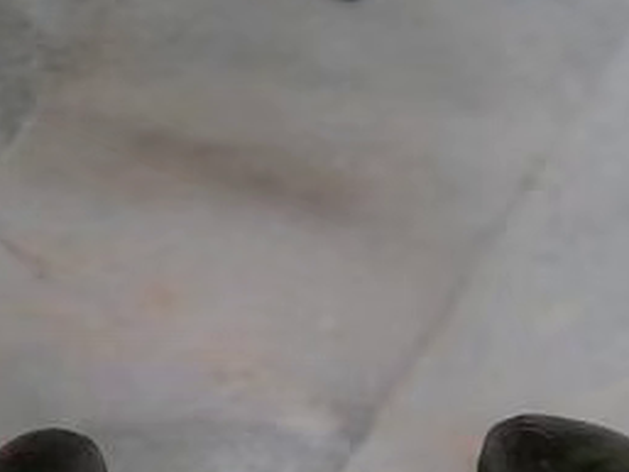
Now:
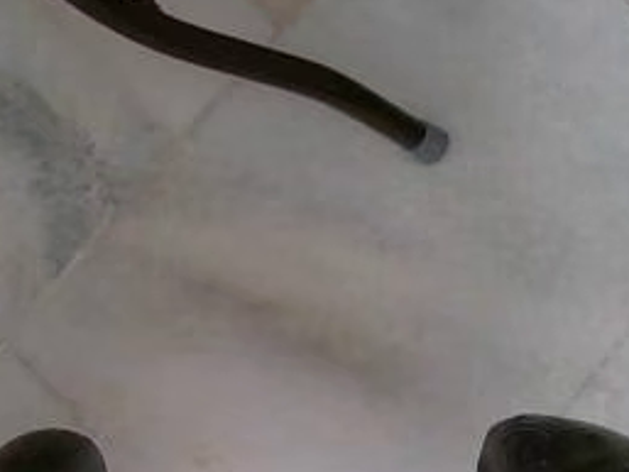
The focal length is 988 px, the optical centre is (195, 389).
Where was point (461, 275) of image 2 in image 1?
[394, 100]
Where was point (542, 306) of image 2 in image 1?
[475, 121]
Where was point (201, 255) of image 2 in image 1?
[144, 109]
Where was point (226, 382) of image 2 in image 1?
[181, 223]
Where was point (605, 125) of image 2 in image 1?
out of view
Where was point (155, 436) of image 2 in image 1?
[118, 281]
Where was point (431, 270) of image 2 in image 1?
[366, 98]
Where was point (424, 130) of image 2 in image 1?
out of view
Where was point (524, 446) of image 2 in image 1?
on the gripper
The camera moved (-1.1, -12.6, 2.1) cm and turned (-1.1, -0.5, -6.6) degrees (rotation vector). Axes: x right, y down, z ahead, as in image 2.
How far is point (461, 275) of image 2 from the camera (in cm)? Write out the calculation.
Same point in image 1: (394, 100)
Lens distortion: small
With the camera's turn undone = (394, 100) rotated by (1.1, 0.5, 6.6) degrees = (437, 104)
Parallax in y = 104 − 275 = -171 px
Pixels from centre = 104 − 389 = -285 px
Depth = (focal length × move down − pixels from centre × move ahead) ÷ parallax = (988 × (-12.6) − (-285) × 2.1) ÷ (-171) = (-12448.8 − (-598.5)) ÷ (-171) = -11850.3 ÷ (-171) = 69.3 cm
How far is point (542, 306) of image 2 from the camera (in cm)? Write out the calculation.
Same point in image 1: (475, 121)
Lens distortion: small
With the camera's turn undone = (475, 121) rotated by (1.1, 0.5, 6.6) degrees = (516, 135)
Parallax in y = 135 − 306 = -171 px
Pixels from centre = 135 − 389 = -254 px
Depth = (focal length × move down − pixels from centre × move ahead) ÷ parallax = (988 × (-12.6) − (-254) × 2.1) ÷ (-171) = (-12448.8 − (-533.4)) ÷ (-171) = -11915.4 ÷ (-171) = 69.7 cm
